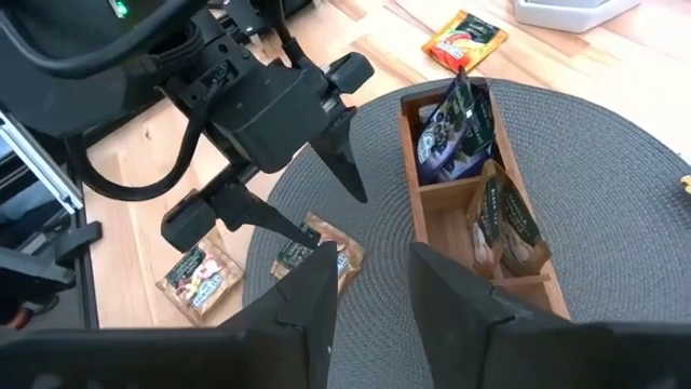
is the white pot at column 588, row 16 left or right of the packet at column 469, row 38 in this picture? right
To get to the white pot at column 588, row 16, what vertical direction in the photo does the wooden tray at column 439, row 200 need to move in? up
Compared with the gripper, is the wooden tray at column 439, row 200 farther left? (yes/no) No.
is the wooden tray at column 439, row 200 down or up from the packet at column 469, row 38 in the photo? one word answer down
